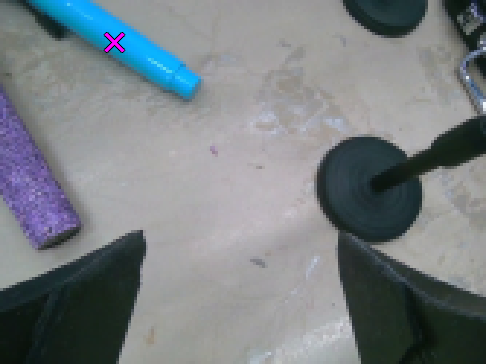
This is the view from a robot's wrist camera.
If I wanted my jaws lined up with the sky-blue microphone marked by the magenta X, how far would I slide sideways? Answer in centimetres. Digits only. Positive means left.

12.2

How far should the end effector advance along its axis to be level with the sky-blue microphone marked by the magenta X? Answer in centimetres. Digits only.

21.0

